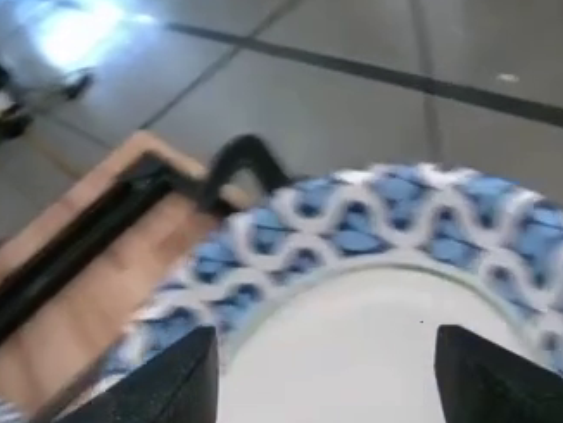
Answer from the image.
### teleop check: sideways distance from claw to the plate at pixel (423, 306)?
0.043 m to the right

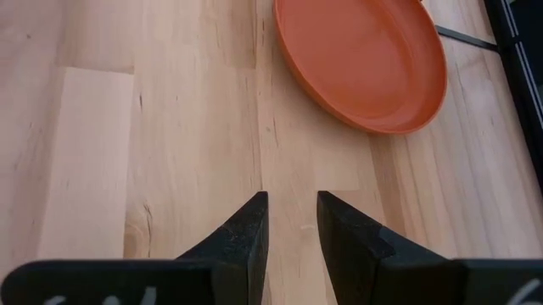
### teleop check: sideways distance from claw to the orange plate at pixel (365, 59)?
0.085 m to the right

